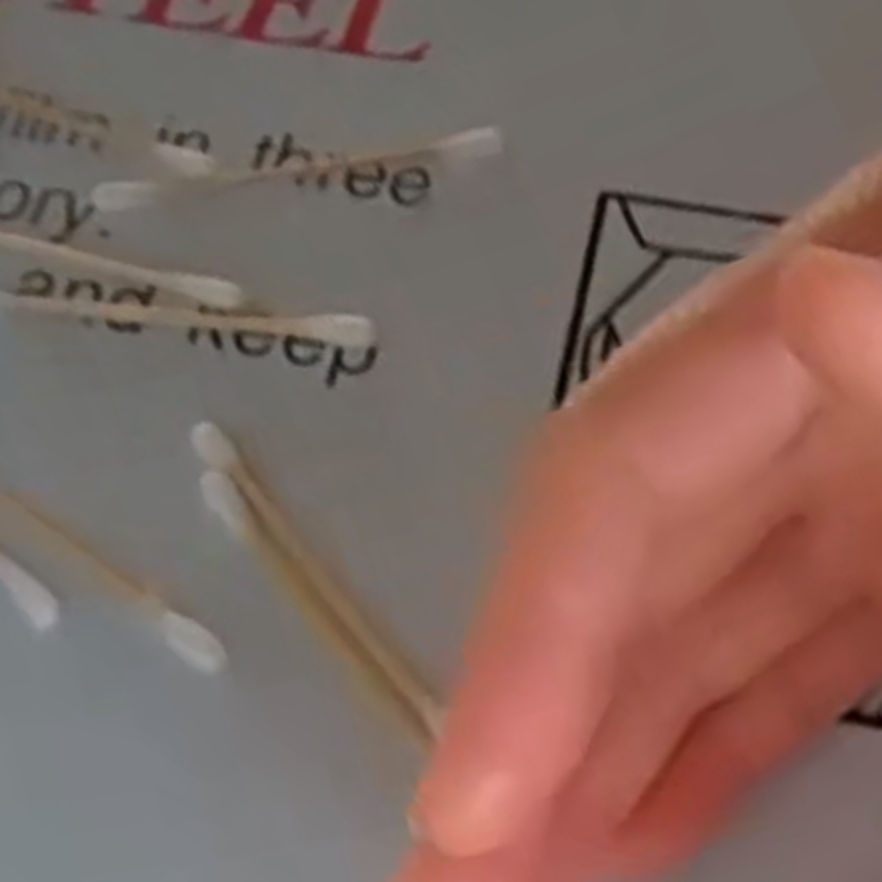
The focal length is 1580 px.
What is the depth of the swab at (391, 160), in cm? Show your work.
Edge pixels: (90, 199), (503, 140)
Physical size ≈ 7.2 cm
Size in the image = sqrt((503 - 90)^2 + (199 - 140)^2) = 417 px
Distance from the camera = focal length * physical size / size in the image = 1580 * 7.2 / 417 = 27.3 cm
